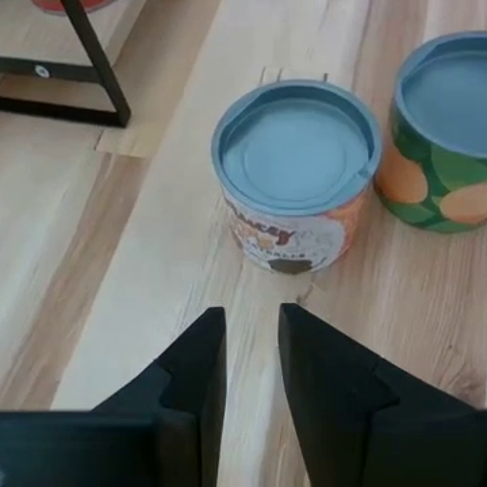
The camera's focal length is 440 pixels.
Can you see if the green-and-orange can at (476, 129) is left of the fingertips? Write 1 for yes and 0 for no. 0
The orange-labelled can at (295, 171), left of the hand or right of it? right
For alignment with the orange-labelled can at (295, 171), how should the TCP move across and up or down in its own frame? right by 2.3 centimetres / up by 2.5 centimetres
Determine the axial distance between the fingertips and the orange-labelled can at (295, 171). roughly 7.7 centimetres
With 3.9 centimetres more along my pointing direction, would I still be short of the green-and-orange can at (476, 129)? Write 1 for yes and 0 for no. 1
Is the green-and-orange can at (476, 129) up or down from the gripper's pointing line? up
